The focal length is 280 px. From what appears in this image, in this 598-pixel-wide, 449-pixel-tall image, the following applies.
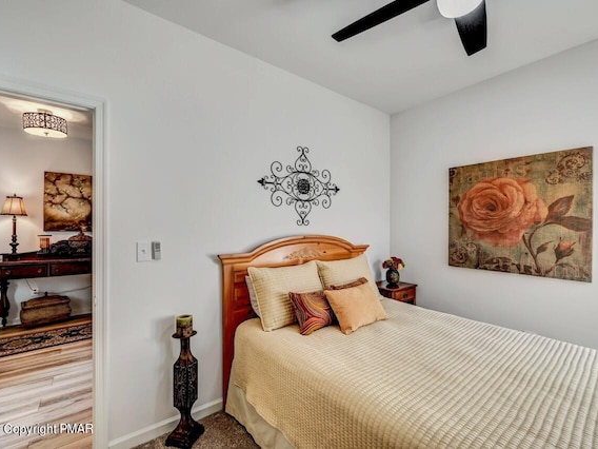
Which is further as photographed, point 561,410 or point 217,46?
point 217,46

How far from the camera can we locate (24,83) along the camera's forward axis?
4.78ft

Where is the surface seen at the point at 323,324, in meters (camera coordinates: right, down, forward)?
(0.17, 0.69, 1.94)

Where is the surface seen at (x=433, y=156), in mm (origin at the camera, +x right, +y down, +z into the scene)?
(1479, -750, 3094)

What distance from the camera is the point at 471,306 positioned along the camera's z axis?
278 centimetres

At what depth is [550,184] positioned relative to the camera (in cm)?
229

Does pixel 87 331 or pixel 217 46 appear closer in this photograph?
pixel 217 46

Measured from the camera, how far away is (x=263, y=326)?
75.5 inches

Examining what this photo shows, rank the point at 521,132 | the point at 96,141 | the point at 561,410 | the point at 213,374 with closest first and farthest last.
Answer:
1. the point at 561,410
2. the point at 96,141
3. the point at 213,374
4. the point at 521,132

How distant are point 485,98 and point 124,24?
9.89 ft

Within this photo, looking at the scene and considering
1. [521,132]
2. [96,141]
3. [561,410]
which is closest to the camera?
[561,410]

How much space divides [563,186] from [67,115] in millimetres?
5088

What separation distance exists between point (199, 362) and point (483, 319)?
258cm

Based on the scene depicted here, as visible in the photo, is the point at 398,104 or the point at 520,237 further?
the point at 398,104

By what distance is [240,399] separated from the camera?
192cm

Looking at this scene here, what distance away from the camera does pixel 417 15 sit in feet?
5.98

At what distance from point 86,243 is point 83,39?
3.30 metres

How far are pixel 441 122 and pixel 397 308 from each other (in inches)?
80.0

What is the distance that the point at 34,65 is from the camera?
58.8 inches

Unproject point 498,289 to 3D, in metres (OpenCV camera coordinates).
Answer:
(1.84, 0.60, 2.60)

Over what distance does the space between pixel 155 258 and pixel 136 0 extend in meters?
1.60

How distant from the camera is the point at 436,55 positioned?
226cm

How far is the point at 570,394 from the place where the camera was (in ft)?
3.95
